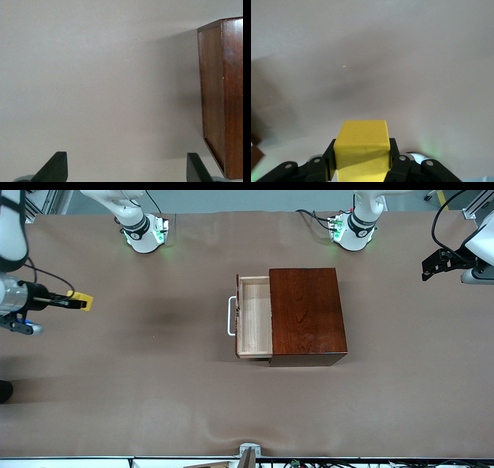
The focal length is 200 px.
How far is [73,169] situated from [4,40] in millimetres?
479

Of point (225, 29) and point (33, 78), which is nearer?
point (225, 29)

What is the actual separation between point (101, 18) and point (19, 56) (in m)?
0.292

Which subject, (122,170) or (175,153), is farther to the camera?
(122,170)

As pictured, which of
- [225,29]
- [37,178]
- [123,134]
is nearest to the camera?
[37,178]

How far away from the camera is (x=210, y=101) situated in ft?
1.637

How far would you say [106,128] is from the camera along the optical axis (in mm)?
676

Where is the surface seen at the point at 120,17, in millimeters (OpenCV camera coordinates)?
(-1, -216, 596)

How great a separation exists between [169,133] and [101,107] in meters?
0.235

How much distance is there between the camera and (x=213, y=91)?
1.517 ft

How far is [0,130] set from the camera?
2.417 feet

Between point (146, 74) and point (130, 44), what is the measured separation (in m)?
0.104

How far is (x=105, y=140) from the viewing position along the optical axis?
0.686 meters

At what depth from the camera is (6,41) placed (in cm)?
66.5

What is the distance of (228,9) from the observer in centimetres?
54.3

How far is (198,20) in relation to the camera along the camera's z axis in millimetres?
563

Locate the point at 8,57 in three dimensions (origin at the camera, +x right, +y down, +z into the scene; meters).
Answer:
(-0.359, -0.107, 0.676)

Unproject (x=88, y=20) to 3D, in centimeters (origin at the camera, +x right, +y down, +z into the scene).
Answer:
(-9.9, -21.0, 61.3)

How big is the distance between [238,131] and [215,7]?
353 mm

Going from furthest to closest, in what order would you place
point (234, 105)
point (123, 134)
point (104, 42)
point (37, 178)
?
point (123, 134) > point (104, 42) > point (234, 105) > point (37, 178)

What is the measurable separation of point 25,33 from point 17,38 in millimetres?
33

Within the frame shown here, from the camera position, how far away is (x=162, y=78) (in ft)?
2.014

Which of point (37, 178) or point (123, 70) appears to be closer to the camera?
point (37, 178)
